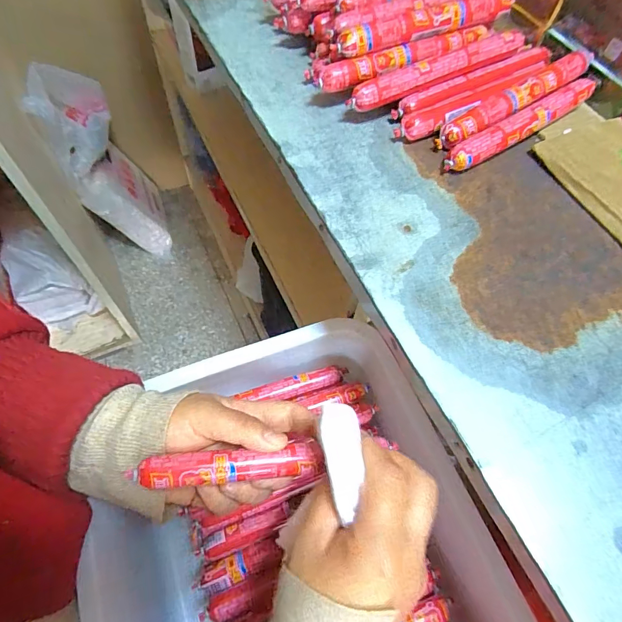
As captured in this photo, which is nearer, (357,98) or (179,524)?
(357,98)

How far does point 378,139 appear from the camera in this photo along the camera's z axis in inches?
12.60

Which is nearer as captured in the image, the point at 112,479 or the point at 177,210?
the point at 112,479

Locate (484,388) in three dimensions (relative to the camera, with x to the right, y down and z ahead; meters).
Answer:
(0.093, 0.042, 0.219)

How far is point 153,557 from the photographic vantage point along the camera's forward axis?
34.2 cm

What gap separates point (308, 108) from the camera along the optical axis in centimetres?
33.4

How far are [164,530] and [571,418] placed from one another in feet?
1.081

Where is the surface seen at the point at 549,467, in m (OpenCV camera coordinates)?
(0.118, 0.077, 0.201)

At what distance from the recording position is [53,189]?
92.3 cm

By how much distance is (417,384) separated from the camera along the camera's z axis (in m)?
0.232

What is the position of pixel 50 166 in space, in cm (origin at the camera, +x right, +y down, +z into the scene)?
(-55.2, -30.6, 86.4)

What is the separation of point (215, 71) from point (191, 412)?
78.6 cm

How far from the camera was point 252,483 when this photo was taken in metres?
0.260

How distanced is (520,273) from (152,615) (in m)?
0.373

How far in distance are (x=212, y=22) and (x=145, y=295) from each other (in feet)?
2.912

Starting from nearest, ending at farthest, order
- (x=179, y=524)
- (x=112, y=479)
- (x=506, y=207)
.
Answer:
(x=112, y=479) < (x=506, y=207) < (x=179, y=524)

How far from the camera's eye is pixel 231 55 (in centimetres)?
37.1

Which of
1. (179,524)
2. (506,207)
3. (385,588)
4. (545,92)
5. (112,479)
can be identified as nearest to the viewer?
(385,588)

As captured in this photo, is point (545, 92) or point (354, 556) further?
point (545, 92)

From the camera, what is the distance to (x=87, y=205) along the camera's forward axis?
3.249 ft

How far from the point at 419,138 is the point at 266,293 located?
0.500 metres

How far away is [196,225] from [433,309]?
1181 millimetres

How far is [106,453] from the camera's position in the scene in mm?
252
